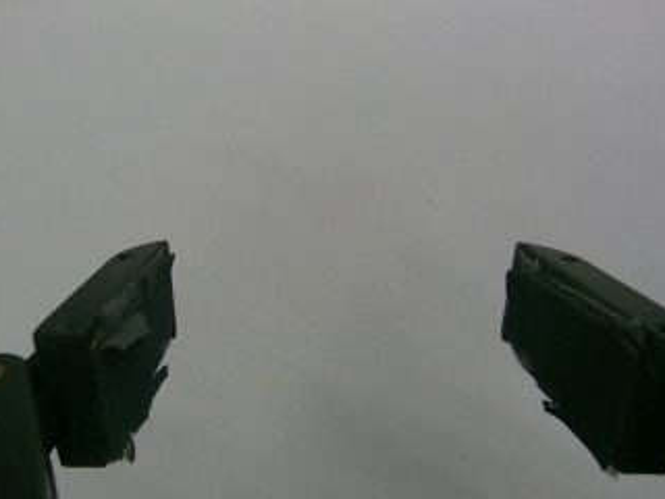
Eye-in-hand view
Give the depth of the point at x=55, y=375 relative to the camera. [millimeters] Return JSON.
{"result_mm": 63}
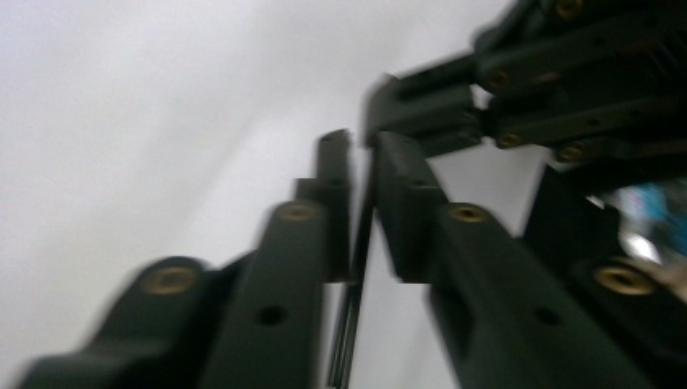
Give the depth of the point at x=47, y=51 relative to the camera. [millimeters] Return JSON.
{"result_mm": 156}
